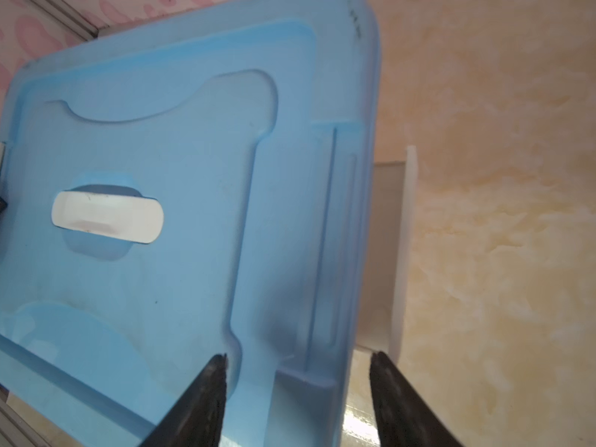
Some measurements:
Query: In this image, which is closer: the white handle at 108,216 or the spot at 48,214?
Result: It looks like the white handle at 108,216 is nearer.
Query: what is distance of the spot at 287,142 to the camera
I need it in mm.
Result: Its depth is about 118 mm.
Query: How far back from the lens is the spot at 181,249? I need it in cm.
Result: The spot at 181,249 sits about 13.5 cm away.
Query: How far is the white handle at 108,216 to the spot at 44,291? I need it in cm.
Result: Estimated: 7.8 cm.
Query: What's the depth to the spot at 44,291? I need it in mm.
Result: Looks like 176 mm.
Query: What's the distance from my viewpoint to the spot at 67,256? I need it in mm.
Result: The depth is 171 mm.
